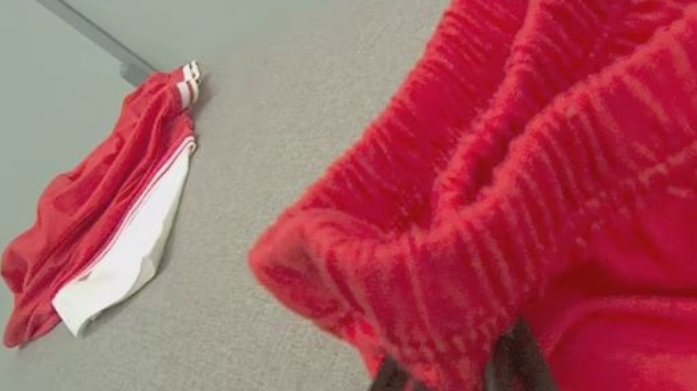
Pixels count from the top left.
I want to know how far the spot at (173, 27) is from the camera. [centimetres]
around 126.2 centimetres

Let me check the distance from the spot at (173, 27) to the spot at (104, 334). [centimetres]
around 91.6 centimetres

Now find how far the spot at (140, 0) is from the spot at (182, 11). [centimetres]
around 9.0 centimetres

